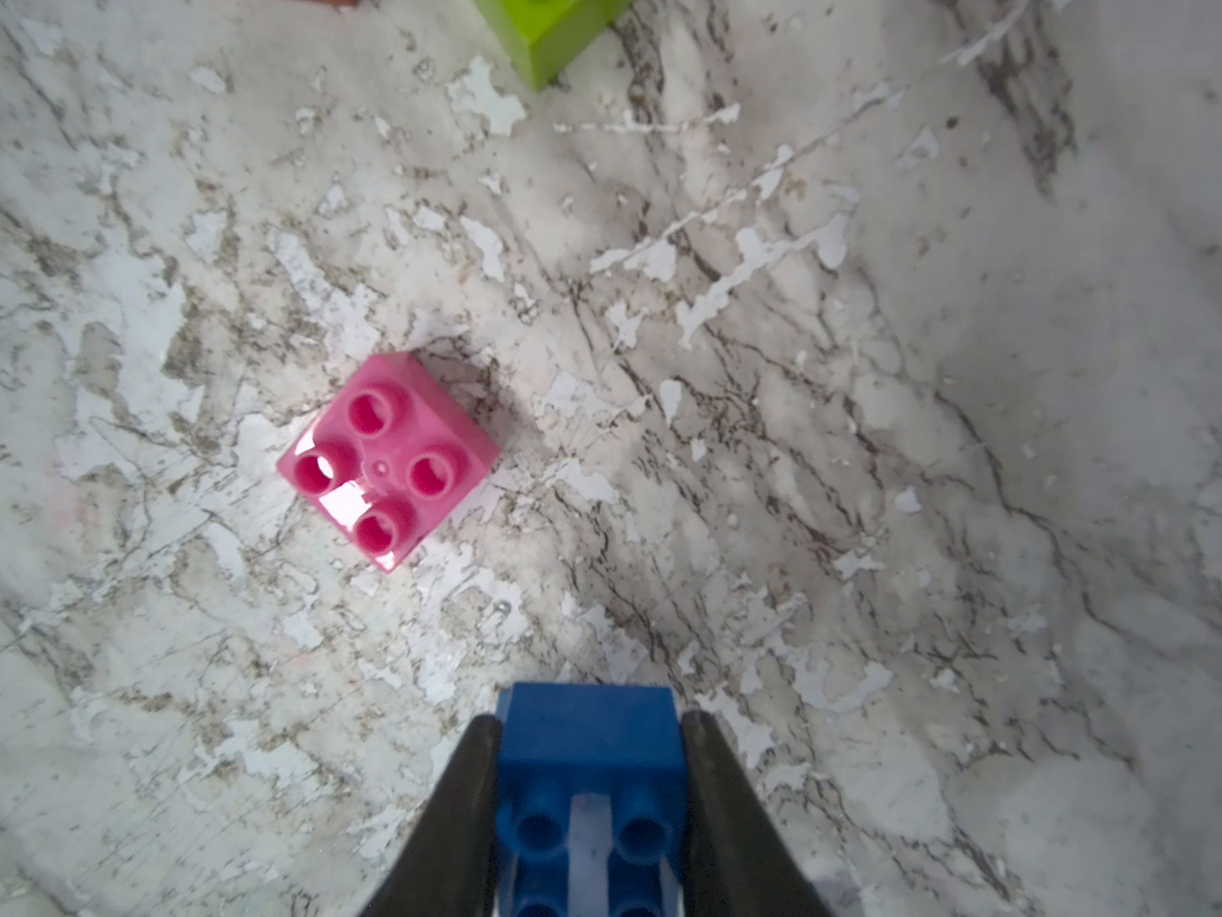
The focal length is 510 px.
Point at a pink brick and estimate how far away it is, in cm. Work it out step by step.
Pixel: (389, 460)
Endpoints: (332, 400), (448, 516)
Size in the image = sqrt((448 - 332)^2 + (516 - 400)^2) = 164 px
True size: about 3.1 cm
Depth = focal length * true size / size in the image = 510 * 3.1 / 164 = 9.6 cm
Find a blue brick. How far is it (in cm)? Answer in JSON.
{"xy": [589, 763], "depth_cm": 7.2}
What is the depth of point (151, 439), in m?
0.123
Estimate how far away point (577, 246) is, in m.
0.116
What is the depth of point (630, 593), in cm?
13.3
